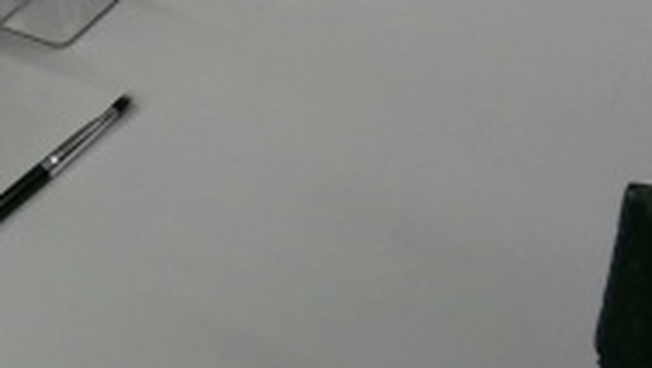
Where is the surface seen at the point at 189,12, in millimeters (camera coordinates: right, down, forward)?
(-66, -83, 357)

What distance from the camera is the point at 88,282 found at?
0.817ft

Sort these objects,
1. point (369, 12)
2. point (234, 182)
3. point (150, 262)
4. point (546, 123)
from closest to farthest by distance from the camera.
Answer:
point (150, 262) < point (234, 182) < point (546, 123) < point (369, 12)

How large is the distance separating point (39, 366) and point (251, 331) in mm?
68

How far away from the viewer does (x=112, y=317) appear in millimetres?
241

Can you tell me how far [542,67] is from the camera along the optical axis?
1.103 feet

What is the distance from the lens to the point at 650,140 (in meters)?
0.308

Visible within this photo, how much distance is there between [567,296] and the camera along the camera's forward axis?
25.7cm

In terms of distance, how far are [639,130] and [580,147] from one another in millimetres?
26

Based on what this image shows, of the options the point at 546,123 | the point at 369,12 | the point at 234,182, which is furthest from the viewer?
the point at 369,12

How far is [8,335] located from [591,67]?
25.4 cm

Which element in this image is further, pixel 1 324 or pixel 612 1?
pixel 612 1

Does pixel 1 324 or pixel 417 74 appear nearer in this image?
pixel 1 324

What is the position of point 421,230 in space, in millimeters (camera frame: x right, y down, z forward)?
(31, 16, 273)

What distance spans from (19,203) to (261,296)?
100 millimetres

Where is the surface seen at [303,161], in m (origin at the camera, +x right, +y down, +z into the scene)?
(-0.010, -0.009, 0.293)

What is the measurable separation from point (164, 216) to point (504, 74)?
15.6cm

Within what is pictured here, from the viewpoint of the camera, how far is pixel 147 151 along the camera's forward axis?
11.54 inches

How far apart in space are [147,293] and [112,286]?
0.041 ft

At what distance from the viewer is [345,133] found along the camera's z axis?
0.304 meters

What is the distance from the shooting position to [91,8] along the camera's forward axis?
1.128 ft

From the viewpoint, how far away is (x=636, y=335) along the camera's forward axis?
0.097 metres
